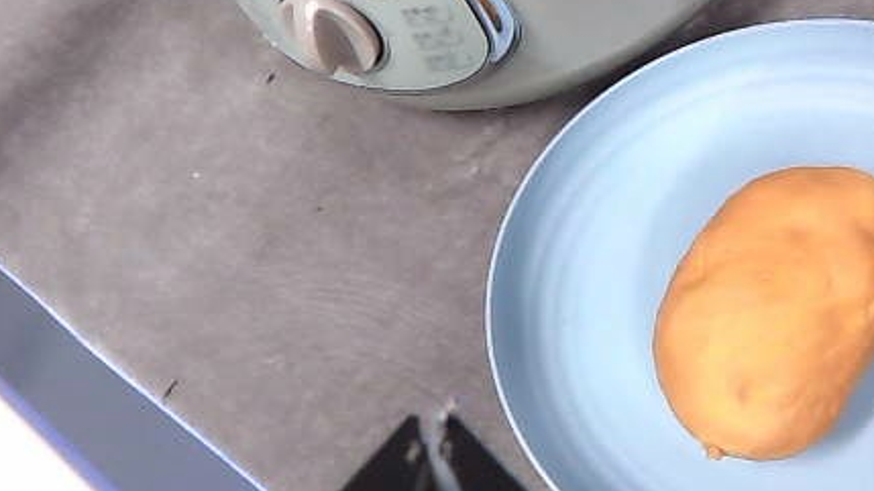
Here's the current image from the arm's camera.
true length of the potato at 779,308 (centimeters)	9.4
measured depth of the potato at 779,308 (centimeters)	25.6
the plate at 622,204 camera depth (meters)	0.349
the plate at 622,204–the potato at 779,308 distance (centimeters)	10.1
